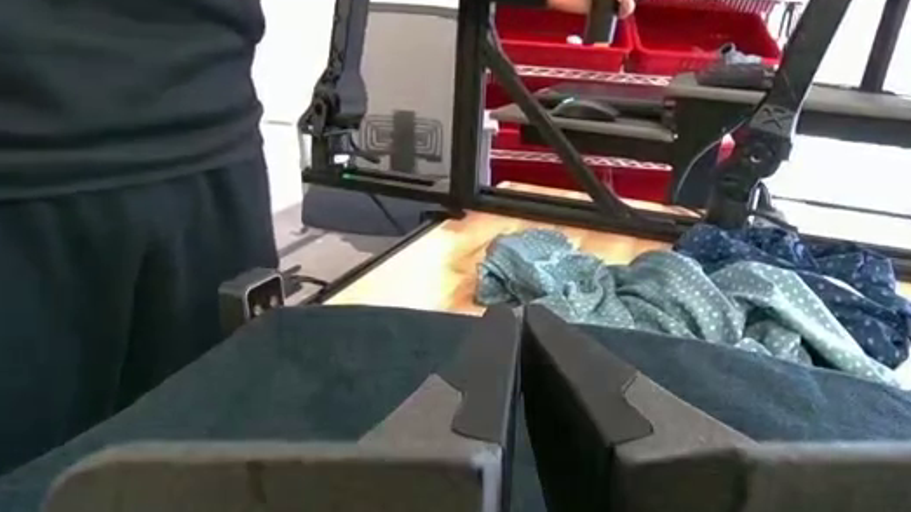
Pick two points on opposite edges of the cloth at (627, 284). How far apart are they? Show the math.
Real span ≈ 28.7 cm
Opposite edges: (487, 257), (842, 326)
Span in the image = sqrt((842 - 487)^2 + (326 - 257)^2) = 362 px
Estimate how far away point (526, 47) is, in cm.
239.3
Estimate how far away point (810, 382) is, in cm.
28.1
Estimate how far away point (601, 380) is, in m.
0.07
